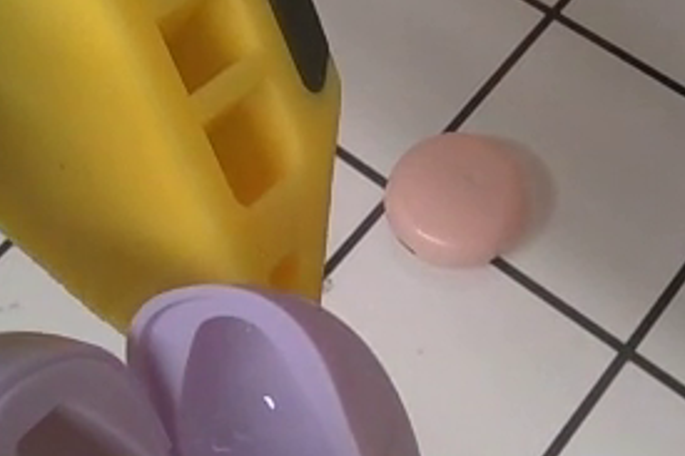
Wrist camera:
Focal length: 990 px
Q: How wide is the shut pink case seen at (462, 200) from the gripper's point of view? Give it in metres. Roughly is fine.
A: 0.05 metres
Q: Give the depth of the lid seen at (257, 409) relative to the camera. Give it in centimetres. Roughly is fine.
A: 9 centimetres
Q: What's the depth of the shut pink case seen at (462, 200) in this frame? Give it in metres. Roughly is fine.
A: 0.34 metres
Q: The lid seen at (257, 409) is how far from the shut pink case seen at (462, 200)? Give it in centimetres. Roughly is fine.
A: 26 centimetres
